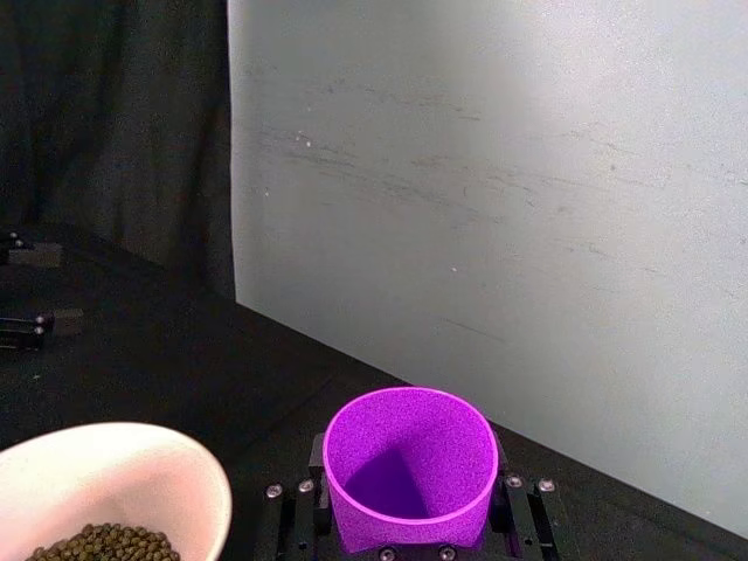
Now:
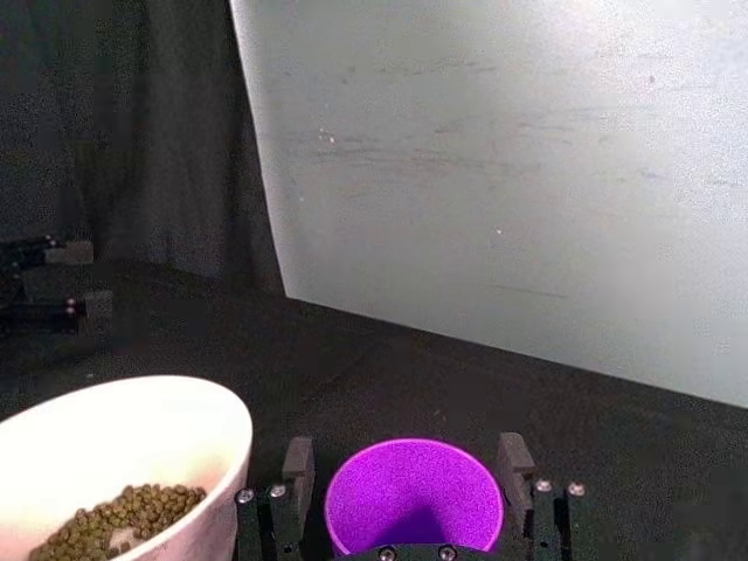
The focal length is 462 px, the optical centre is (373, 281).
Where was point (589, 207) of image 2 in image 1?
[538, 266]
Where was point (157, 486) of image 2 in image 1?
[117, 526]
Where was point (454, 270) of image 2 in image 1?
[404, 295]
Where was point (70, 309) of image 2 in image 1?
[39, 328]
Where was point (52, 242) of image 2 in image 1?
[17, 241]
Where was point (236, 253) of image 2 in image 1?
[190, 237]
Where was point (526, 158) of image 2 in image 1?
[491, 209]
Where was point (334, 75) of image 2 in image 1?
[322, 82]
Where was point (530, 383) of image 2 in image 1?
hidden
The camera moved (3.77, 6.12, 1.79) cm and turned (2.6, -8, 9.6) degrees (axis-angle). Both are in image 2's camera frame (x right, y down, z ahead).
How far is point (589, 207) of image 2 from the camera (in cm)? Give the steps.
In image 1: (538, 266)
Lens distortion: small
Without the rotation = (538, 266) rotated by (-2.6, 8, -9.6) degrees = (611, 252)
Shift in y = 252 - 207 = 45 px
Pixels from centre = 252 - 281 = -29 px
Depth = (focal length * move down - pixels from centre * move ahead) / shift = (462 * 6.12 - (-29) * 1.79) / 45 = (2827.44 - (-51.91)) / 45 = 2879.35 / 45 = 64.0 cm
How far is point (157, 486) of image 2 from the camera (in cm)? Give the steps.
In image 1: (117, 526)
Lens distortion: small
Without the rotation = (117, 526) rotated by (-2.6, 8, -9.6) degrees = (233, 571)
Shift in y = 571 - 486 = 85 px
Pixels from centre = 571 - 281 = 290 px
Depth = (focal length * move down - pixels from centre * move ahead) / shift = (462 * 6.12 - 290 * 1.79) / 85 = (2827.44 - 519.1) / 85 = 2308.34 / 85 = 27.2 cm
